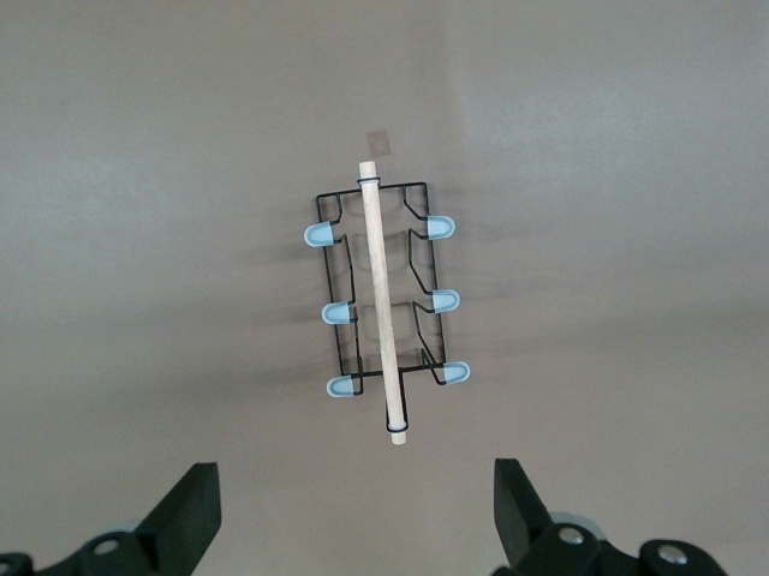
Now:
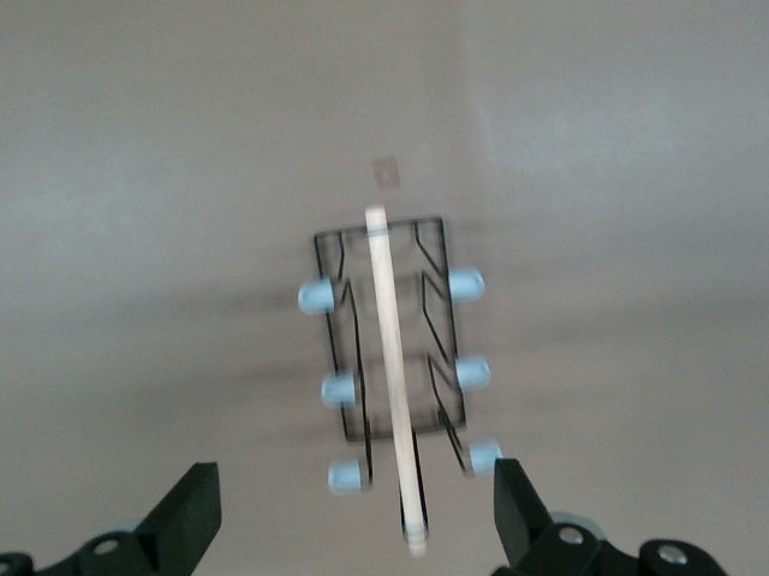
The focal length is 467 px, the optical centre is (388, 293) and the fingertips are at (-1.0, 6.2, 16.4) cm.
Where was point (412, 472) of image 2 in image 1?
[395, 380]
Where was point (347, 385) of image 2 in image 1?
[343, 308]
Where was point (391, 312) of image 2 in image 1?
[379, 247]
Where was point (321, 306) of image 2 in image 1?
[323, 244]
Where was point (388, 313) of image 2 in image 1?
[377, 248]
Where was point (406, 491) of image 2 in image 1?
[390, 393]
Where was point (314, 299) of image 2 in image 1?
[317, 236]
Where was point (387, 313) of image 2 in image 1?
[376, 248]
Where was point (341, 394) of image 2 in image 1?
[338, 316]
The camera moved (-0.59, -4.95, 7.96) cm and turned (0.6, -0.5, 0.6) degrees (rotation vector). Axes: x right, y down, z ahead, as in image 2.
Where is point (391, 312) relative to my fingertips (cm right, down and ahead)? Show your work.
Same point in image 1: (379, 247)
Lens distortion: small
Without the rotation = (379, 247) rotated by (-0.6, 0.5, -0.6) degrees = (383, 252)
Disparity in y = 252 − 312 = -60 px
Pixels from centre = 252 − 293 = -41 px
Depth = (focal length × move down − pixels from centre × move ahead) / disparity = (467 × (-4.95) − (-41) × 7.96) / (-60) = (-2311.65 − (-326.36)) / (-60) = -1985.29 / (-60) = 33.1 cm
Right of the camera = (x − centre x) × depth / focal length = (391 − 388) × 33.1 / 467 = 0.2 cm
Down from the camera = (y − centre y) × depth / focal length = (312 − 293) × 33.1 / 467 = 1.3 cm
Offset = (right, down, depth) − fingertips = (0.2, 1.3, 33.1) − (-1.0, 6.2, 16.4) = (1.2, -4.9, 16.7) cm
If I closed now, would that point be between the fingertips? no
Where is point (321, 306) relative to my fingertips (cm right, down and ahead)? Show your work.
Same point in image 1: (323, 244)
Lens distortion: small
Without the rotation = (323, 244) rotated by (-0.6, 0.5, -0.6) degrees = (327, 250)
Disparity in y = 250 − 306 = -56 px
Pixels from centre = 250 − 293 = -43 px
Depth = (focal length × move down − pixels from centre × move ahead) / disparity = (467 × (-4.95) − (-43) × 7.96) / (-56) = (-2311.65 − (-342.28)) / (-56) = -1969.37 / (-56) = 35.2 cm
Right of the camera = (x − centre x) × depth / focal length = (321 − 388) × 35.2 / 467 = -5.1 cm
Down from the camera = (y − centre y) × depth / focal length = (306 − 293) × 35.2 / 467 = 1.0 cm
Offset = (right, down, depth) − fingertips = (-5.1, 1.0, 35.2) − (-1.0, 6.2, 16.4) = (-4.1, -5.2, 18.8) cm
If I closed now, would that point be between the fingertips? no
